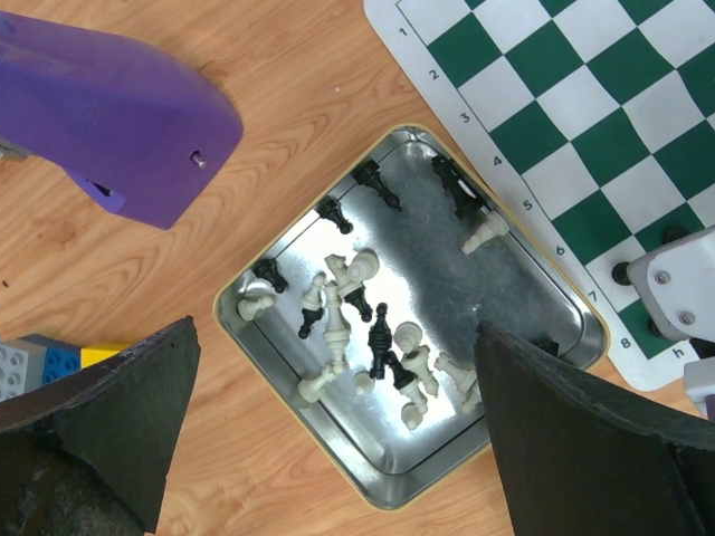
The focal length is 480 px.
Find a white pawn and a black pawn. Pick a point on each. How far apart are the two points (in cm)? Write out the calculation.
White pawn: pixel (494, 228), depth ≈ 31.3 cm
Black pawn: pixel (330, 217), depth ≈ 33.7 cm
Offset across the image ≈ 10.8 cm
Depth offset = 33.7 - 31.3 = 2.4 cm
Distance = sqrt(offset across the image^2 + depth offset^2) = sqrt(10.8^2 + 2.4^2) = 11.1 cm
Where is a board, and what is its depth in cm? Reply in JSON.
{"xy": [597, 97], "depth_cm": 31.2}
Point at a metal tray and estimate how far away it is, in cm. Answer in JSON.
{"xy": [445, 289], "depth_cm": 33.7}
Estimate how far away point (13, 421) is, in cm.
7.1
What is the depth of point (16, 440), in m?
0.065
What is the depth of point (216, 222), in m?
0.372
